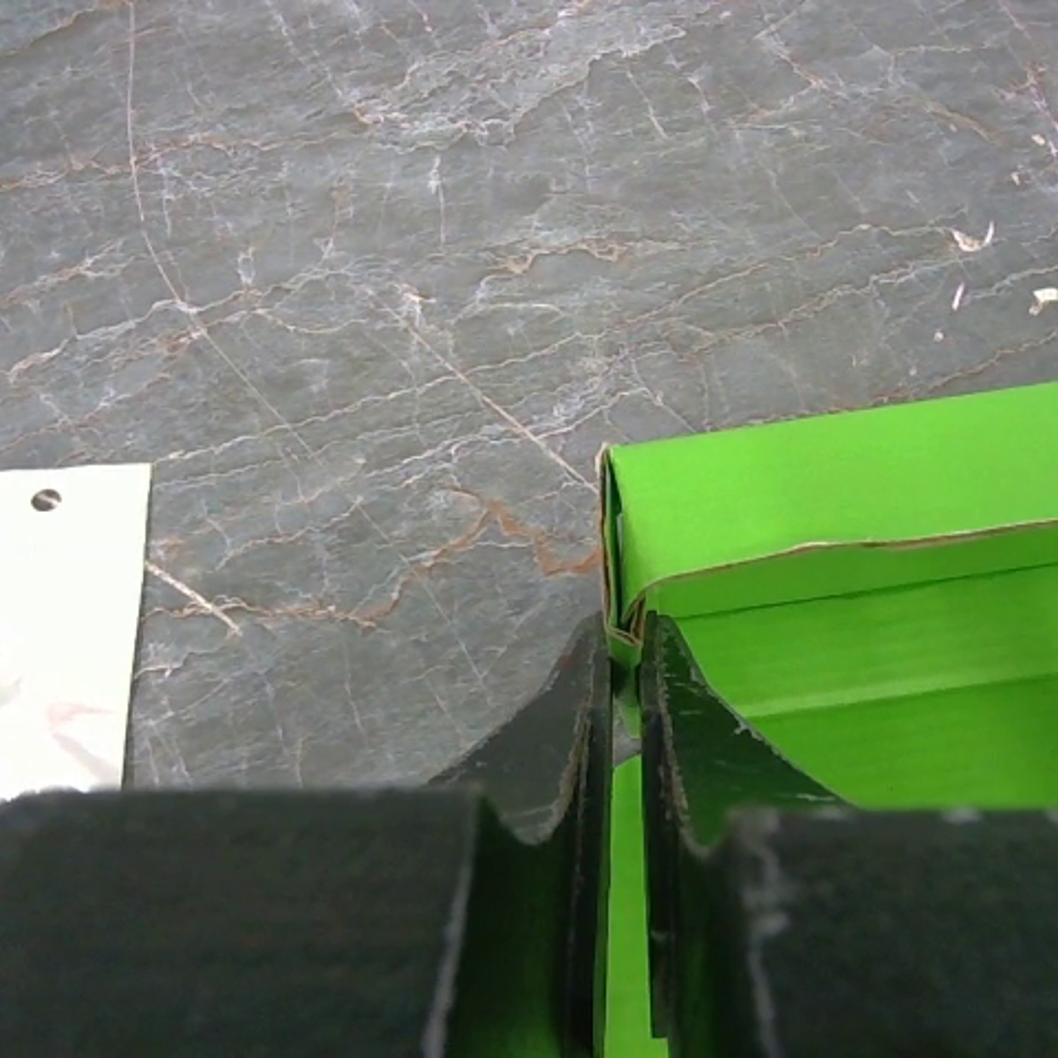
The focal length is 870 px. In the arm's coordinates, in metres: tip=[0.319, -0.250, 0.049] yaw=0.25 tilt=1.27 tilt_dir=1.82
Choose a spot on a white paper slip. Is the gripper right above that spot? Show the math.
White paper slip: at (34, 585)
Going straight down, the gripper lands at: (628, 644)
Gap right in the image ~ -0.133 m
Gap up in the image ~ 0.025 m
Image right, in the arm's axes = (cos(yaw), sin(yaw)) = (cos(0.25), sin(0.25)) = (0.969, 0.247)
Image up, in the arm's axes = (-sin(yaw), cos(yaw)) = (-0.247, 0.969)
Move = gap right * image right + gap up * image up = -0.133 * (0.969, 0.247) + 0.025 * (-0.247, 0.969) = (-0.135, -0.009) m
New position = tip + move = (0.319, -0.250) + (-0.135, -0.009) = (0.184, -0.259) m
Distance to move = sqrt((-0.135)**2 + (-0.009)**2) = 0.135 m
Lined up (within 0.02 m)? 0.135 >= 0.02, so no
